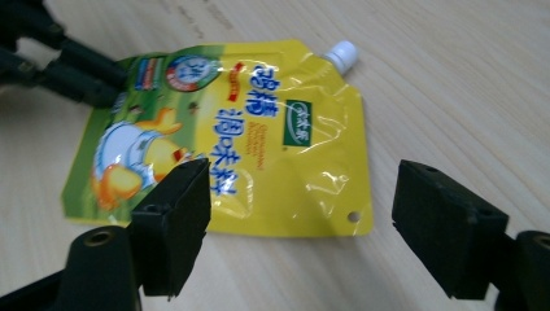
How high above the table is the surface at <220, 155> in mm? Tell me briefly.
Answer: It's 19 millimeters up.
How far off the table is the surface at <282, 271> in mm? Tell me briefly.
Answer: It's 0 millimeters up.
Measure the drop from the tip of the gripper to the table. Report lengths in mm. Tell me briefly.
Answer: The tips are 77 millimeters up.
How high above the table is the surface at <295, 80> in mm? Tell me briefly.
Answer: It's 15 millimeters up.
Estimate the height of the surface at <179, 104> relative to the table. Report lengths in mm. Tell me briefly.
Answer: It's 24 millimeters up.
